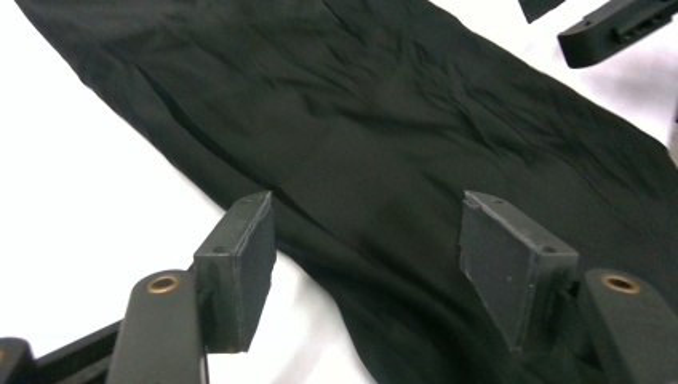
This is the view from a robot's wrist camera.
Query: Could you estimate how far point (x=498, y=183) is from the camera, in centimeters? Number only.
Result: 18.0
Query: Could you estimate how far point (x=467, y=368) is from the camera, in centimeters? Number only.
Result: 12.7
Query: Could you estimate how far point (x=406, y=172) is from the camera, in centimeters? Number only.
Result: 17.4
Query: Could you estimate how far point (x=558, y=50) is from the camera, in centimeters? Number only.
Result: 24.4
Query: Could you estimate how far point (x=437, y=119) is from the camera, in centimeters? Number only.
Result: 19.0
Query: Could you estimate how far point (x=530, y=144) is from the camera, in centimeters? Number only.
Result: 19.3
